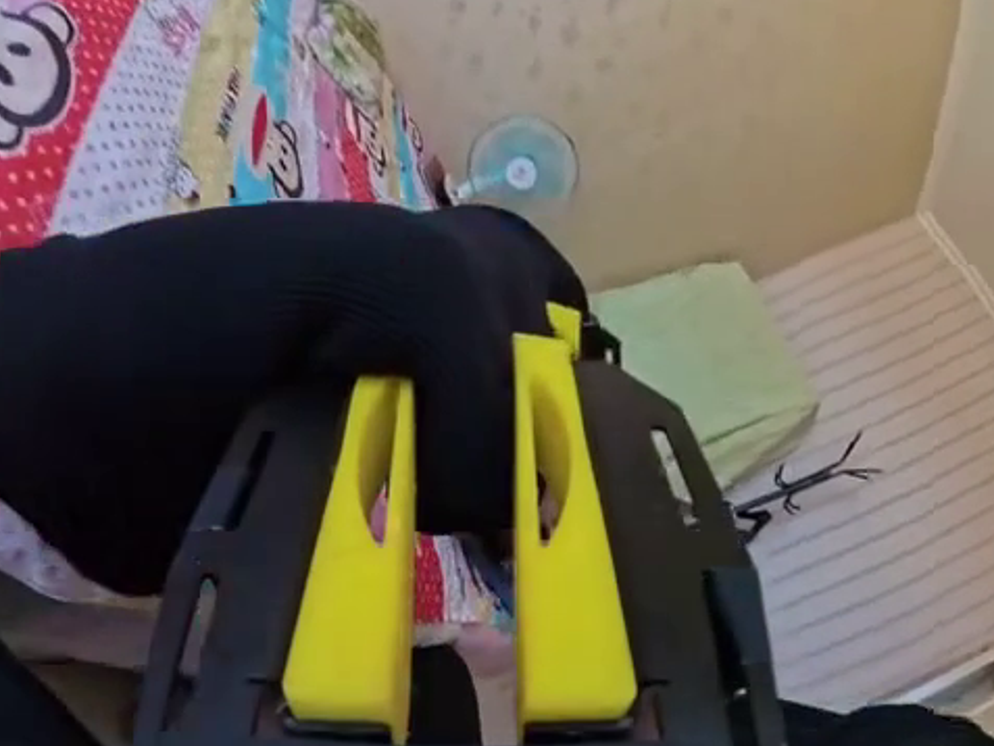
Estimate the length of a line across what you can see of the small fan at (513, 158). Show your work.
Actual size ≈ 33.3 cm
Edges: (469, 158), (576, 158)
Apparent size = 576 - 469 = 107 px
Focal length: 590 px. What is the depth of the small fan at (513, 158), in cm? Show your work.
Depth = focal length · actual size / apparent size = 590 · 33.3 / 107 = 183.6 cm
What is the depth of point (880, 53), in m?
1.80
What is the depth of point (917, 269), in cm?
252.0
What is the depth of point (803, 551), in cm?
223.4
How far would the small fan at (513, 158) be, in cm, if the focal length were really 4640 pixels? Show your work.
Depth = focal length · actual size / apparent size = 4640 · 33.3 / 107 = 1444.0 cm
